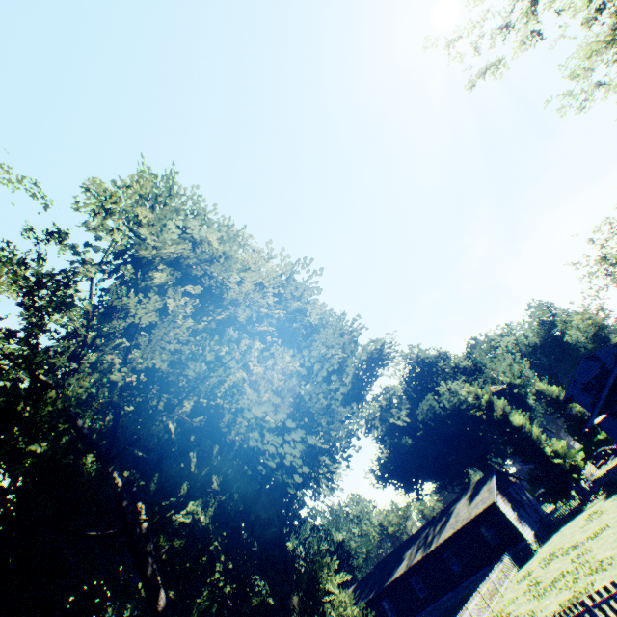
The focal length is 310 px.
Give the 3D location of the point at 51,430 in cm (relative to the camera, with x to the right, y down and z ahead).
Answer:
(-908, 431, 1090)

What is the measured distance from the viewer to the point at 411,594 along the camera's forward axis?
3269cm

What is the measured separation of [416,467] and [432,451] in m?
5.39

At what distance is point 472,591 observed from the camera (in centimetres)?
3084

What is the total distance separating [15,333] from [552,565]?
31755 mm

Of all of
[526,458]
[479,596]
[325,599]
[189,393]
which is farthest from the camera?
[526,458]

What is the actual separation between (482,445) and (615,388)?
3531 centimetres

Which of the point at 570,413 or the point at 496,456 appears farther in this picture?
the point at 570,413

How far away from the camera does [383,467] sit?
4853 centimetres

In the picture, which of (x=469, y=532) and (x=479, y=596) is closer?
(x=479, y=596)

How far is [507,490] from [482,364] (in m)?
28.3

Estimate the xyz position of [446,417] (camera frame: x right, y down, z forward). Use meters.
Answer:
(20.25, 16.02, 45.16)

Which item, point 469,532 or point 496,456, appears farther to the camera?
point 496,456

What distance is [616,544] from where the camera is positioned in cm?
1641

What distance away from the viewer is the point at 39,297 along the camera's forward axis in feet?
30.9

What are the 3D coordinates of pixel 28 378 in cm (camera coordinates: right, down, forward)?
(-738, 184, 812)

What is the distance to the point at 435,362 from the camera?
182 feet

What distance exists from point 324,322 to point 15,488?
86.5 ft

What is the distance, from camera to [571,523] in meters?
27.4

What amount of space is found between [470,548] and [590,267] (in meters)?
71.9

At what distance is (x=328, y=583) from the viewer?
699 inches

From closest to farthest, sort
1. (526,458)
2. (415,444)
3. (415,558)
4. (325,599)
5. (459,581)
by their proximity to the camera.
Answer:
(325,599) < (459,581) < (415,558) < (526,458) < (415,444)

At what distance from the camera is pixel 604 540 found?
1809 centimetres
